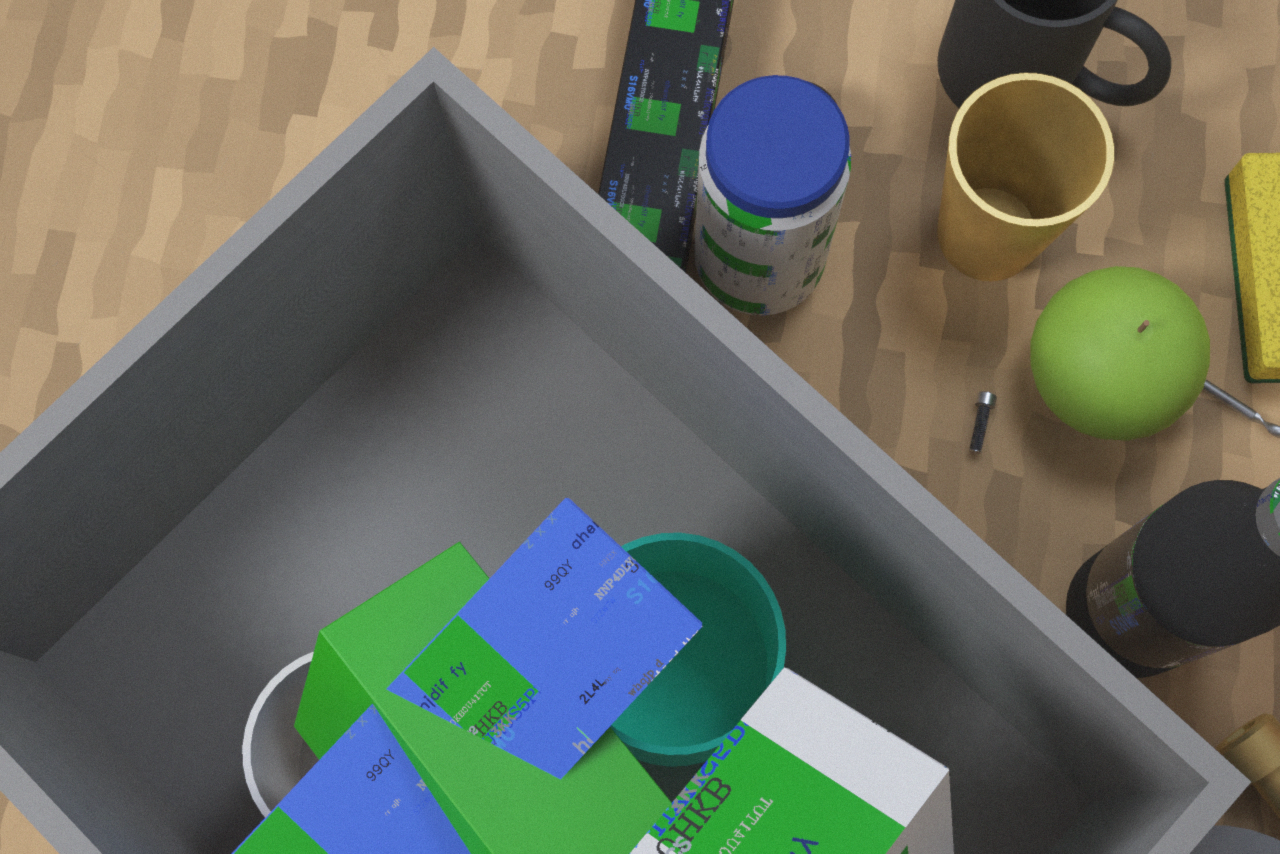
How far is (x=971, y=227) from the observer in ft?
2.488

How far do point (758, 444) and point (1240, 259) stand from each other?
26.0 cm

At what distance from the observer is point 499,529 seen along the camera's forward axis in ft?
2.612

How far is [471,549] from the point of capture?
79.4 cm

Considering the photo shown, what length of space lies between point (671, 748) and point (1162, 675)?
238mm

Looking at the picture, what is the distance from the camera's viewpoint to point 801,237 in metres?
0.721

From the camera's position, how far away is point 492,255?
82.8cm

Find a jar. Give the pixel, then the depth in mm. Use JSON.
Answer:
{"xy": [769, 193], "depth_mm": 690}

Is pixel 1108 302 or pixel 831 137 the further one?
pixel 1108 302

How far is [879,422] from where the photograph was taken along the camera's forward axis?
809mm

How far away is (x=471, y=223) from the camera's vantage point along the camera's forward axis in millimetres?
813

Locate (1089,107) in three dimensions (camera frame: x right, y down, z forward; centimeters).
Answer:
(18.9, -13.4, 73.8)

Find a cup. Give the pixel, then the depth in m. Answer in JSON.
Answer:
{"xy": [1019, 172], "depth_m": 0.812}

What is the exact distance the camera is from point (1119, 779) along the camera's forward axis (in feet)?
2.287

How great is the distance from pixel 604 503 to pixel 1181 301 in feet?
0.880

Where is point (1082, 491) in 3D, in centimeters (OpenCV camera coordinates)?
(20.2, 2.9, 80.0)

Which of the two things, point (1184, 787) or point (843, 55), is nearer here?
point (1184, 787)

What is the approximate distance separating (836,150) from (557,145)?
0.632 feet

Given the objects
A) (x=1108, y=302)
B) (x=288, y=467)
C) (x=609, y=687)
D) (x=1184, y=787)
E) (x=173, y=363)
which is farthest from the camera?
(x=288, y=467)
